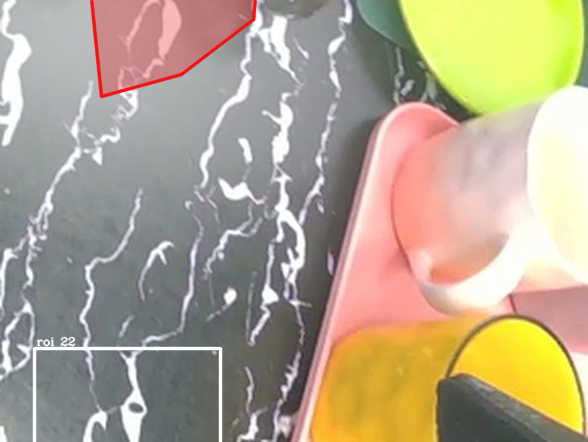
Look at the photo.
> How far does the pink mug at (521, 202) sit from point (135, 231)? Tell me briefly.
About 16.1 centimeters apart.
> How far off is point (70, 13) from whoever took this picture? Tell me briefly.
Close to 32.5 centimeters.
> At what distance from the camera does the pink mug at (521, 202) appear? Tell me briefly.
Roughly 34.0 centimeters.
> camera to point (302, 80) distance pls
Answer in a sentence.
The depth is 39.3 centimeters.
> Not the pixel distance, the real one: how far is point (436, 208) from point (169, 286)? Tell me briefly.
13.2 centimeters
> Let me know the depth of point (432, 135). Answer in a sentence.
Point (432, 135) sits about 42.7 centimeters away.
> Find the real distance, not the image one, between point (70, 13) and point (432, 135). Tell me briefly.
~19.7 centimeters
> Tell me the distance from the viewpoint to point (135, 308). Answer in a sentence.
That's 32.2 centimeters.
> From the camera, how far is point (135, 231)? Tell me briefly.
Close to 32.7 centimeters.
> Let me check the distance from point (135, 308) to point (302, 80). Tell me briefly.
Approximately 14.3 centimeters.
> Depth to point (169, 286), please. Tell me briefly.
Maybe 33.3 centimeters.
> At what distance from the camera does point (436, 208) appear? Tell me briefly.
Roughly 38.0 centimeters.
